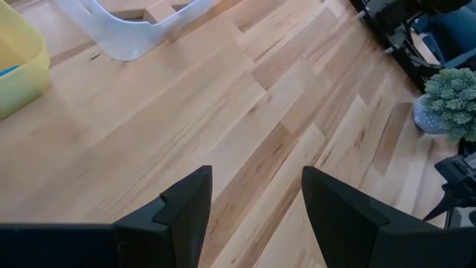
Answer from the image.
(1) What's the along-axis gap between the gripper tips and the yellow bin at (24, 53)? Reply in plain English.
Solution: The yellow bin at (24, 53): 14.5cm.
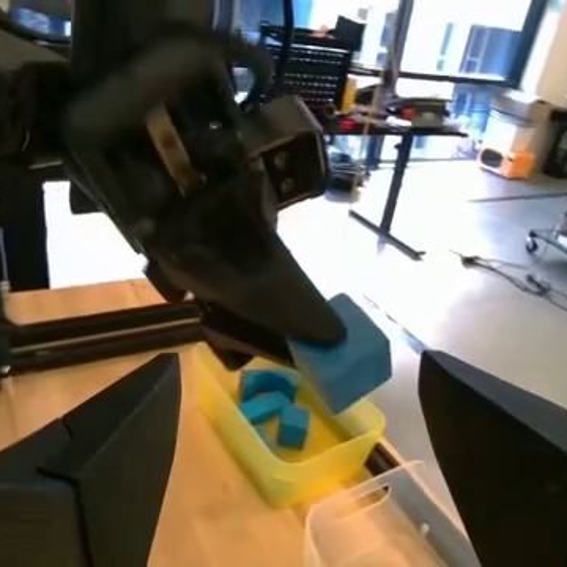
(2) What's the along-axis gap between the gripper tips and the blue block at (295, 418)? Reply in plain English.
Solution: The blue block at (295, 418): 35.0cm.
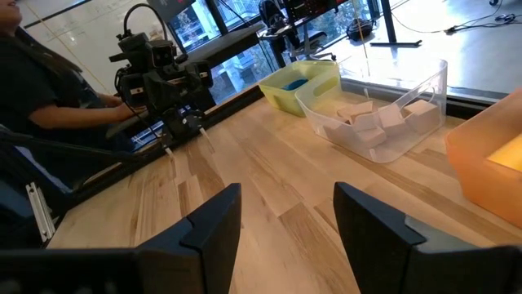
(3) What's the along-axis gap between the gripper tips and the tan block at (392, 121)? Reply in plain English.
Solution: The tan block at (392, 121): 21.1cm.
